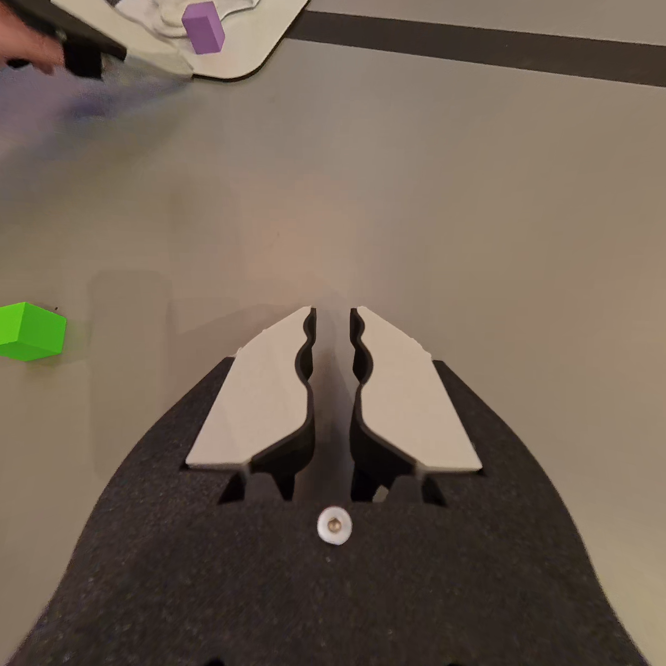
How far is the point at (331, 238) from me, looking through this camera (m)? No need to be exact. approx. 0.19 m
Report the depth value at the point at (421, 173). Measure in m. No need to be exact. approx. 0.20 m
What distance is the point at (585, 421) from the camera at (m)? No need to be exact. approx. 0.14 m
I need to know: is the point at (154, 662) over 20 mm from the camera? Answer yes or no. yes
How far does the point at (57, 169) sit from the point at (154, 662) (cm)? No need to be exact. approx. 35 cm
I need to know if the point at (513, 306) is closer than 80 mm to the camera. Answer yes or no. no
